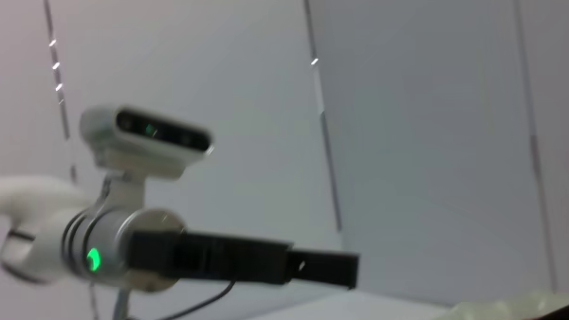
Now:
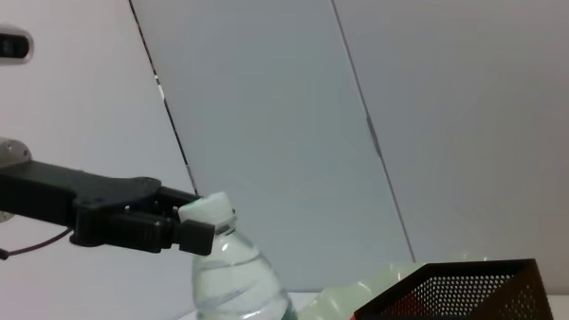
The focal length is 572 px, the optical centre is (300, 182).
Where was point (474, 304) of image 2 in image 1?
out of view
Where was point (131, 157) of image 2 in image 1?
[278, 145]
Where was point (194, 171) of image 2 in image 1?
[333, 167]
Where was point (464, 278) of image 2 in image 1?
out of view
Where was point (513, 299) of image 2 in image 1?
out of view
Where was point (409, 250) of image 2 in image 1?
[552, 280]
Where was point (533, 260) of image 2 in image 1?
out of view
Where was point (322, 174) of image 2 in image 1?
[468, 188]
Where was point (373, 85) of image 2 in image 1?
[542, 106]
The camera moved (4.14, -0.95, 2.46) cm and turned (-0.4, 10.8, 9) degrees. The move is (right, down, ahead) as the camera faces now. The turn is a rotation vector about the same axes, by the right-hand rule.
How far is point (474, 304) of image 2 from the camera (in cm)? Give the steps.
Same point in image 1: out of view, so can't triangulate
Depth by eye ≈ 33.2 cm
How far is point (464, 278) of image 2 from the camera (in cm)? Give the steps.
Same point in image 1: out of view, so can't triangulate
Depth by eye ≈ 33.6 cm
